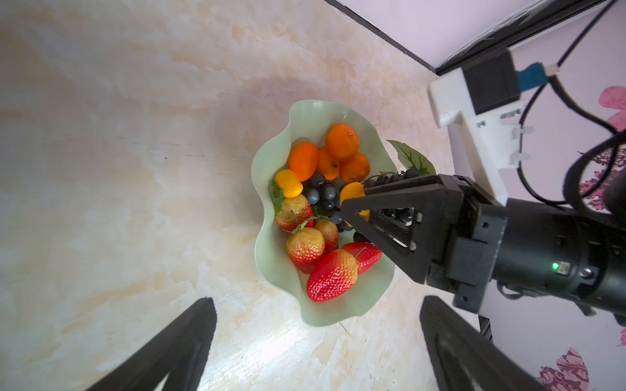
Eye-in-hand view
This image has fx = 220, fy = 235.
Of the fruit bowl located at 314,116 and the green leaf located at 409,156, the object farther from the gripper's fingertips is the green leaf.
With respect to the orange located at 342,143, the fingertips show up on the left side of the frame.
best vertical move in the frame to get away from the orange located at 342,143: down
